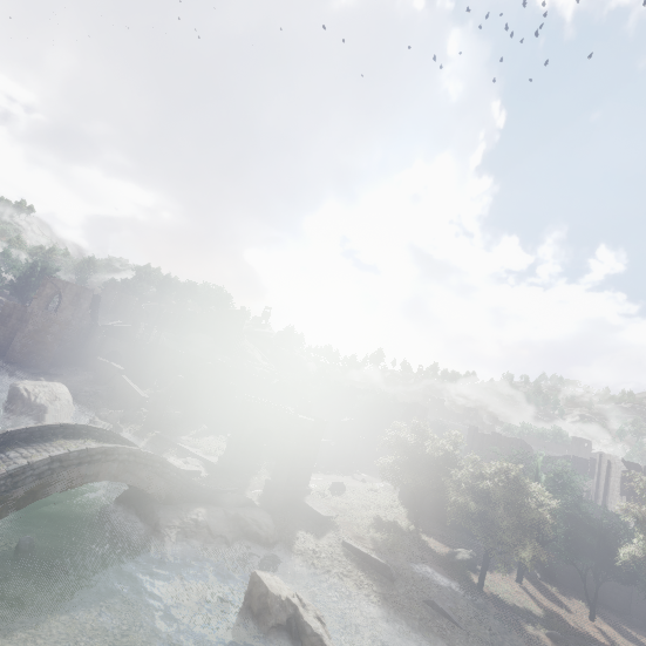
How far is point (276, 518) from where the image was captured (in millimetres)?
25547

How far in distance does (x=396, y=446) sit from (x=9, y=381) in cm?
4149

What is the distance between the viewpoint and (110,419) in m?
36.8

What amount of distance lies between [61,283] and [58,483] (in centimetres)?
4153

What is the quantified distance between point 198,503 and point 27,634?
10.7m

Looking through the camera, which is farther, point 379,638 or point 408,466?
point 408,466

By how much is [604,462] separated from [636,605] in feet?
68.4

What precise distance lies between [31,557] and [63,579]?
1.94 m

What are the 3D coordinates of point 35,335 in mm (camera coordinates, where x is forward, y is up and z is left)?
(47546, -1754, 35832)

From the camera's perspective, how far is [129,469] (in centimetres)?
1892

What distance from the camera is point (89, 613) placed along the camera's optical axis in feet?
47.4

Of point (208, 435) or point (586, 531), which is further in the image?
point (208, 435)

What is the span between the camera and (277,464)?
2947cm

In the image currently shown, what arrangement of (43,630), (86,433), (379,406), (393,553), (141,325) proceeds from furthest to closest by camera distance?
(379,406), (141,325), (393,553), (86,433), (43,630)

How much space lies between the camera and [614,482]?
41.5 meters

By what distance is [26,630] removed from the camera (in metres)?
12.8

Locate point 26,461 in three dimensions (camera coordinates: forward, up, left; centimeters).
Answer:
(1648, -603, 1280)

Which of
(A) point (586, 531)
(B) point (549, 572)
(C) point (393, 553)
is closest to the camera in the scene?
(C) point (393, 553)

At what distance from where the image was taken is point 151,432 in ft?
120

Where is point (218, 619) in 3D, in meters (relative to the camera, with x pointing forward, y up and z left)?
(16.93, -13.32, 4.65)

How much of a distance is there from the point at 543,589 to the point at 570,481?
861 cm

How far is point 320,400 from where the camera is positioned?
7810 cm

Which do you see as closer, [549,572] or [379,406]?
[549,572]
